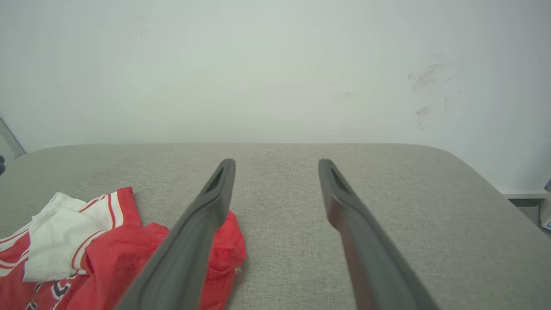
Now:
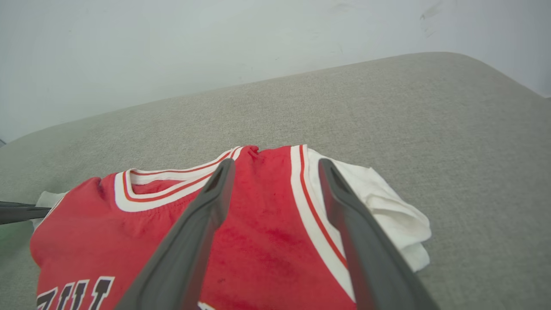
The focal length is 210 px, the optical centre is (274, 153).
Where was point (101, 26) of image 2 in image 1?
[151, 72]
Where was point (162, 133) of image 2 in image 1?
[190, 178]
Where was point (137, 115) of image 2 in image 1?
[167, 155]
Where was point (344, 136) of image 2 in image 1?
hidden
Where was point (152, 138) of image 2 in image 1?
[181, 181]
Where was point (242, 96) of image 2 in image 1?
[262, 156]
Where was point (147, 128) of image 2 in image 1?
[176, 170]
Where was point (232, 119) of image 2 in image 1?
[253, 178]
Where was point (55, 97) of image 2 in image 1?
[88, 117]
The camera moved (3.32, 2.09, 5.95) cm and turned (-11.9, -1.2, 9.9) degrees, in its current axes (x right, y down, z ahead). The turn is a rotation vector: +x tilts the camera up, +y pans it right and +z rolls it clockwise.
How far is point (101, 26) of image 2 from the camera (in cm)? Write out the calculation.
Same point in image 1: (151, 72)
Lens distortion: too large to triangulate
Depth by eye ≈ 48.0 cm
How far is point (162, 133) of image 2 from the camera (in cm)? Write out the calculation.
Same point in image 1: (190, 178)
Lens distortion: small
Corrected for the turn = (190, 178) rotated by (11.9, 1.2, -9.9) degrees = (198, 148)
Shift in x = 198 - 162 = 36 px
Pixels from centre = 198 - 274 = -76 px
Depth = (focal length * move right - pixels from centre * move ahead) / shift = (210 * 3.32 - (-76) * 5.95) / 36 = (697.2 - (-452.2)) / 36 = 1149.4 / 36 = 31.9 cm
